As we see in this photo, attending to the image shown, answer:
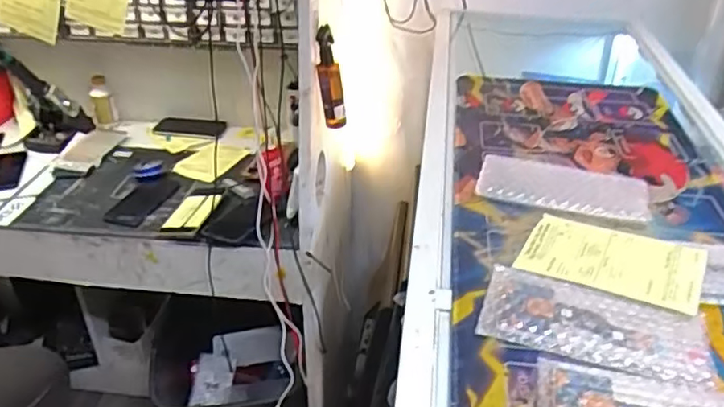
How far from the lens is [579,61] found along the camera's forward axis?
1.248 metres

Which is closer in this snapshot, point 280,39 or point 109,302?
point 280,39

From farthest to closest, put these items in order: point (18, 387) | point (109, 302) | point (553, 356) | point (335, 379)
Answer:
point (109, 302), point (335, 379), point (18, 387), point (553, 356)

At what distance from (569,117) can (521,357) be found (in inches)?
17.66

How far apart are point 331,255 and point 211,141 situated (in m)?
0.349

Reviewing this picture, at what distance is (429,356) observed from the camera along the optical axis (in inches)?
19.09

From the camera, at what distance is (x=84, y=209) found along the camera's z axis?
110.2cm

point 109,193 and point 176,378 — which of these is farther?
point 176,378

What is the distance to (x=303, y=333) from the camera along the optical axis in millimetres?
1166

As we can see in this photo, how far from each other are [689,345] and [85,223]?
3.091ft

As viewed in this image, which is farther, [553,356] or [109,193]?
[109,193]

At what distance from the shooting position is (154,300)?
163.5 centimetres

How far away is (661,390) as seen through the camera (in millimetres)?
437

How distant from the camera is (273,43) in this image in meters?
1.149

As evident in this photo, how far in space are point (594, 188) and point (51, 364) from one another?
3.375ft

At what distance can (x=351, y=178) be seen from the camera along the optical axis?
145.1cm

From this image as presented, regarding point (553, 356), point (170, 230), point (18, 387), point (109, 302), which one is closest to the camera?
point (553, 356)

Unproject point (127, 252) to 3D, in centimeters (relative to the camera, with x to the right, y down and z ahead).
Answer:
(-40.7, 8.6, 106.6)

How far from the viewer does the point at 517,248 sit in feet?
1.935

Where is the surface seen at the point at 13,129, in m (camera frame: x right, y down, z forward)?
(-0.734, -0.155, 1.295)

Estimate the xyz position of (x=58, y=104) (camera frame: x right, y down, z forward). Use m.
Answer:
(-0.595, -0.195, 1.205)

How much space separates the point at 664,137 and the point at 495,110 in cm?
21.5

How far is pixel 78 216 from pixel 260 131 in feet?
1.373
